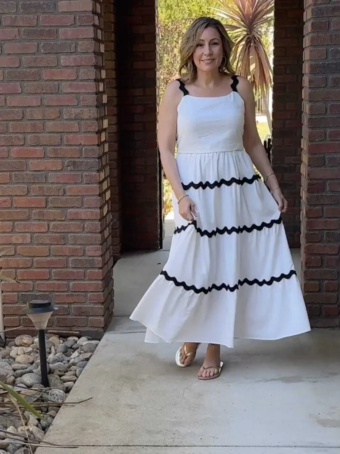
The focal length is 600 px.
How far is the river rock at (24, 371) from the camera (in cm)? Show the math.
Endpoints: (13, 374), (32, 369)
True size ≈ 11.0 cm
Size in pixels = √((32 − 13)² + (374 − 369)²) = 20 px
Depth = focal length × true size ÷ size in pixels = 600 × 11.0 ÷ 20 = 330.0 cm
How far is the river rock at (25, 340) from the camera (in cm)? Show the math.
Endpoints: (14, 340), (33, 340)
True size ≈ 12.4 cm
Size in pixels = 33 − 14 = 19 px
Depth = focal length × true size ÷ size in pixels = 600 × 12.4 ÷ 19 = 391.6 cm
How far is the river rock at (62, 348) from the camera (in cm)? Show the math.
Endpoints: (55, 348), (68, 347)
True size ≈ 8.1 cm
Size in pixels = √((68 − 55)² + (348 − 347)²) = 13 px
Depth = focal length × true size ÷ size in pixels = 600 × 8.1 ÷ 13 = 373.8 cm
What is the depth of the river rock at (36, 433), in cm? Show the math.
Endpoints: (28, 426), (44, 436)
True size ≈ 8.6 cm
Size in pixels = √((44 − 28)² + (436 − 426)²) = 19 px
Depth = focal length × true size ÷ size in pixels = 600 × 8.6 ÷ 19 = 271.6 cm
